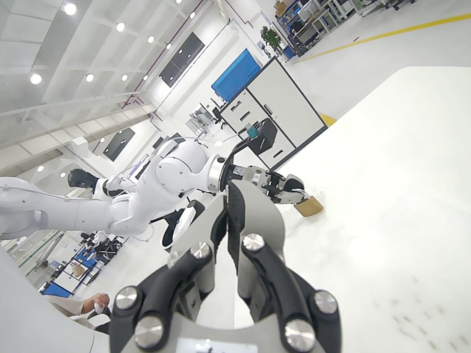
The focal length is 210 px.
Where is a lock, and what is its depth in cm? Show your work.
Location: (309, 206)
Endpoints: (299, 212), (319, 202)
Span in the image = √((319 - 299)² + (212 - 202)²) = 22 px
Actual span ≈ 4.1 cm
Depth = focal length · actual span / span in the image = 210 · 4.1 / 22 = 39.1 cm
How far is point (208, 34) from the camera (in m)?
5.738
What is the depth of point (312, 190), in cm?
44.1
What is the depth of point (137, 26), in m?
4.849
